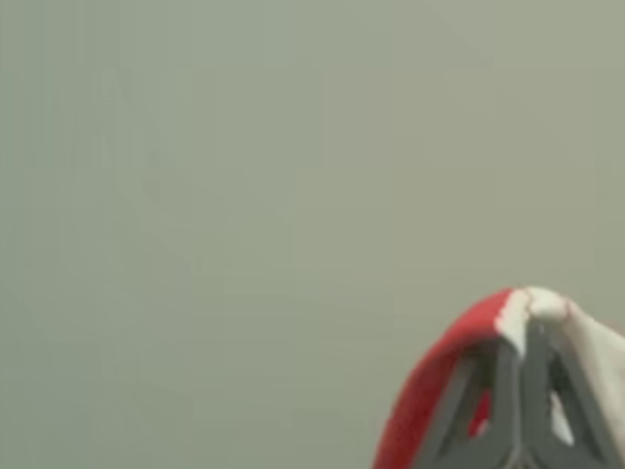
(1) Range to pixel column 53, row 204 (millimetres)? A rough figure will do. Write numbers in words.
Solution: five hundred thirty-six millimetres
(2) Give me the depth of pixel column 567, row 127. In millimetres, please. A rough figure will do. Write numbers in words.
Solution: five hundred seven millimetres
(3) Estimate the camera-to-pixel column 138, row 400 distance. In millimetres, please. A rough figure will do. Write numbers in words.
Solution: five hundred sixty-six millimetres
